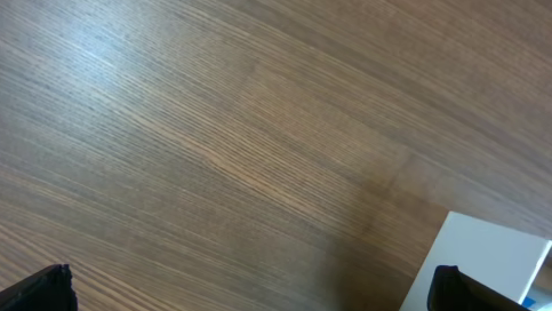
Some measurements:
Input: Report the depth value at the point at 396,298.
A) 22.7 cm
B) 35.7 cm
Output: B
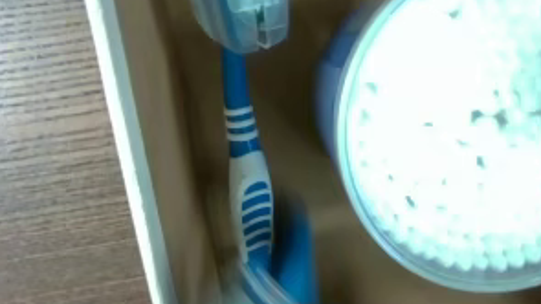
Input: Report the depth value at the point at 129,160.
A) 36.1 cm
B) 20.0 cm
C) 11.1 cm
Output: C
